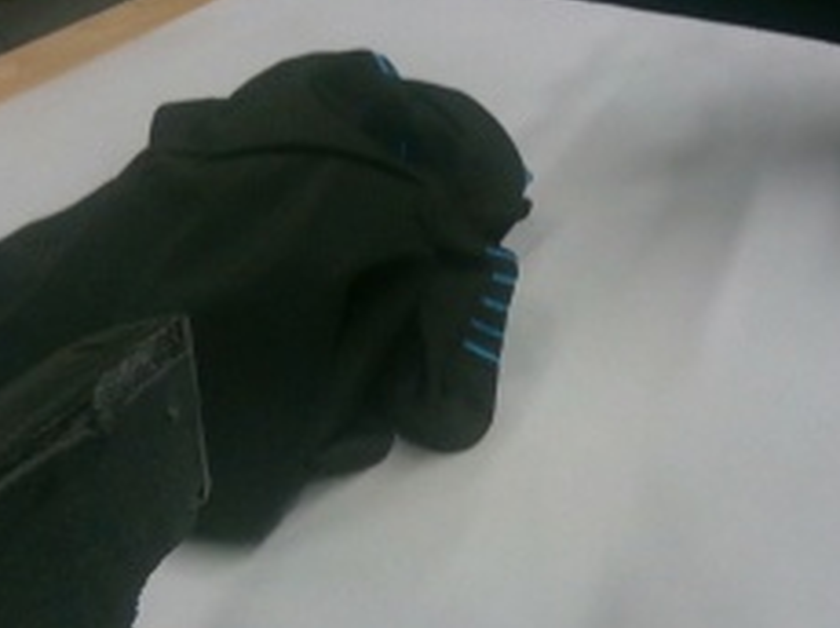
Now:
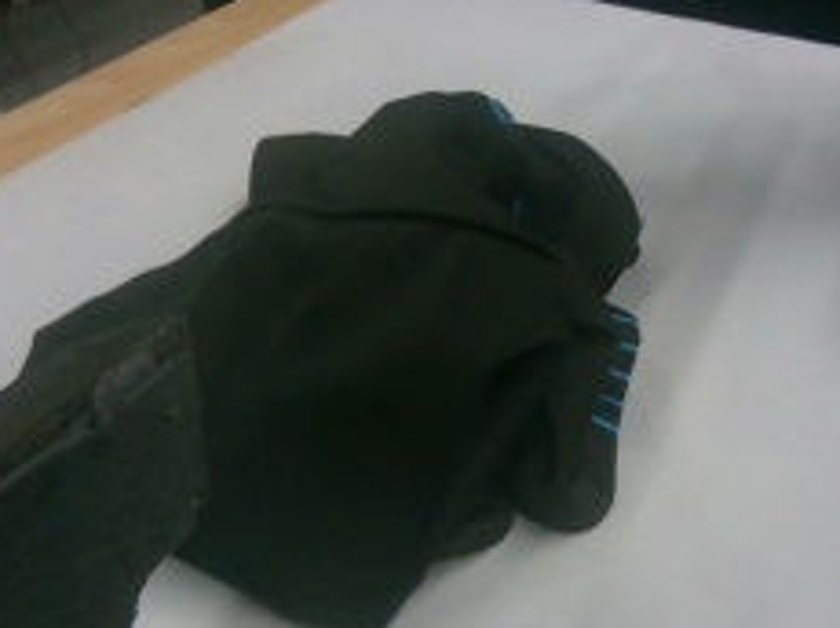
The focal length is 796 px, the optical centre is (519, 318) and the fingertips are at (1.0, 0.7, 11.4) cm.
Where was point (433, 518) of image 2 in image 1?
[305, 428]
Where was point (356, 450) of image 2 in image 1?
[227, 363]
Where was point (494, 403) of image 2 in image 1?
[360, 316]
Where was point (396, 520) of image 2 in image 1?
[269, 430]
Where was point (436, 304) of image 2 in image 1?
[302, 223]
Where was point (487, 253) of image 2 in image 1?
[355, 178]
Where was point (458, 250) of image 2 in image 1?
[328, 176]
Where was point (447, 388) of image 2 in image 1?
[309, 298]
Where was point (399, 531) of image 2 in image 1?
[273, 439]
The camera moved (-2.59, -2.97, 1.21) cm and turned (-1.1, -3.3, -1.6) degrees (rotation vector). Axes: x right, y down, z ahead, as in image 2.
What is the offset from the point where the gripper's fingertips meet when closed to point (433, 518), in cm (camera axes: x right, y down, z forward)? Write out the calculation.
Same point in image 1: (305, 428)
Lens distortion: small
Corrected for the turn = (305, 428) rotated by (1.1, 3.3, 1.6) degrees = (351, 406)
Shift in y = 406 - 518 = -112 px
Pixels from centre = 406 - 318 = 88 px
Depth = (focal length × move down - pixels from centre × move ahead) / shift = (796 × (-2.97) - 88 × 1.21) / (-112) = (-2364.12 - 106.48) / (-112) = -2470.6 / (-112) = 22.1 cm
Right of the camera = (x - centre x) × depth / focal length = (433 - 519) × 22.1 / 796 = -2.4 cm
Down from the camera = (y - centre y) × depth / focal length = (518 - 318) × 22.1 / 796 = 5.6 cm
Offset = (right, down, depth) - fingertips = (-2.4, 5.6, 22.1) - (1.0, 0.7, 11.4) = (-3.4, 4.9, 10.7) cm
Between the fingers? no
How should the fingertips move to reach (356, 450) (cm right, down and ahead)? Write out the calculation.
Same point in image 1: (227, 363)
Lens distortion: small
Corrected for the turn = (227, 363) rotated by (1.1, 3.3, 1.6) degrees = (277, 340)
Shift in y = 340 - 450 = -110 px
Pixels from centre = 340 - 318 = 22 px
Depth = (focal length × move down - pixels from centre × move ahead) / shift = (796 × (-2.97) - 22 × 1.21) / (-110) = (-2364.12 - 26.62) / (-110) = -2390.74 / (-110) = 21.7 cm
Right of the camera = (x - centre x) × depth / focal length = (356 - 519) × 21.7 / 796 = -4.4 cm
Down from the camera = (y - centre y) × depth / focal length = (450 - 318) × 21.7 / 796 = 3.6 cm
Offset = (right, down, depth) - fingertips = (-4.4, 3.6, 21.7) - (1.0, 0.7, 11.4) = (-5.4, 2.9, 10.3) cm
Between the fingers? no
